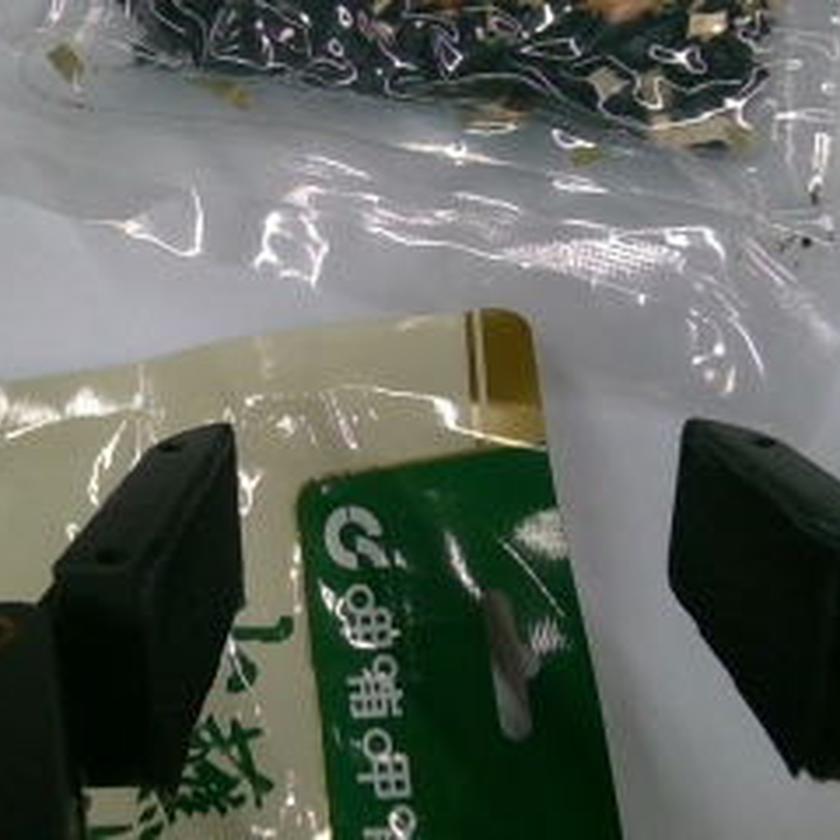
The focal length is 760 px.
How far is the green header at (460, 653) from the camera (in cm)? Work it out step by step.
Physical span ≈ 4.6 cm
Edge pixels: (316, 670), (584, 640)
Span in pixels = √((584 − 316)² + (670 − 640)²) = 270 px
Depth = focal length × physical span ÷ span in pixels = 760 × 4.6 ÷ 270 = 12.9 cm
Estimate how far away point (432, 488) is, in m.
0.129
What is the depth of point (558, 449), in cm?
14.7
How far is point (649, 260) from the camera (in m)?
0.150
